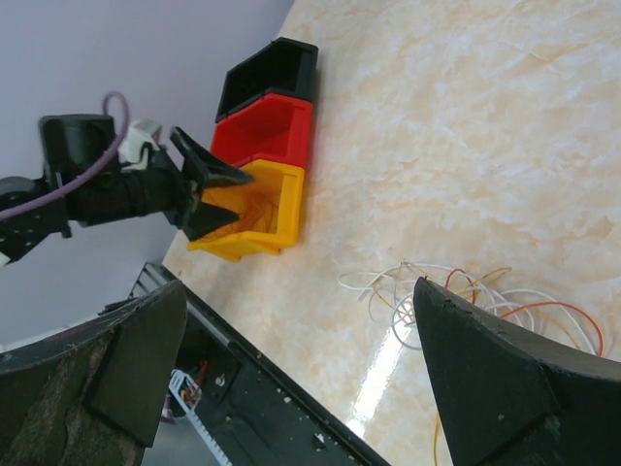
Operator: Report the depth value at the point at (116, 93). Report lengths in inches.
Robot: roughly 26.9 in
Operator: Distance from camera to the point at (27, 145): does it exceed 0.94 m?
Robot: no
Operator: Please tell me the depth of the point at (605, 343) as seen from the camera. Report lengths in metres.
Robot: roughly 0.294 m
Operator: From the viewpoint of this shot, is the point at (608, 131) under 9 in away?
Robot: no
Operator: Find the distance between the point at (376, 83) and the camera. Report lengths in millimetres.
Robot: roughly 563 mm
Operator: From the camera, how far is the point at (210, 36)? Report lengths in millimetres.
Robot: roughly 775 mm
